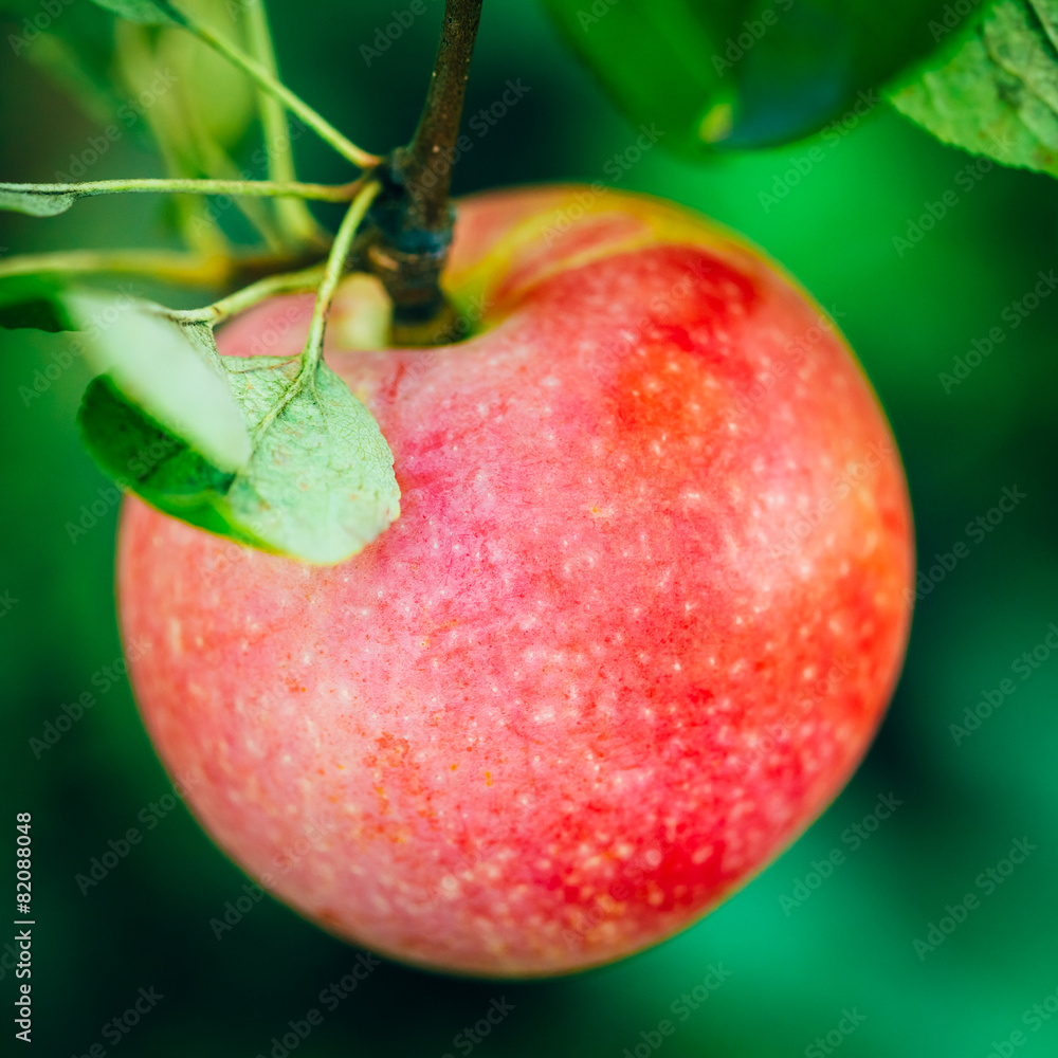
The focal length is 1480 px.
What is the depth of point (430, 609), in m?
0.14
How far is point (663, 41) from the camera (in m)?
0.17
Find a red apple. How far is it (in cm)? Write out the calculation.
Location: (550, 606)
Opposite edges: (284, 898), (817, 308)
Span in pixels = sqrt((817 - 284)**2 + (898 - 308)**2) = 795 px
True span ~ 8.0 cm
Depth = focal length * true span / span in pixels = 1480 * 8.0 / 795 = 14.9 cm
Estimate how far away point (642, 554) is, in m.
0.14
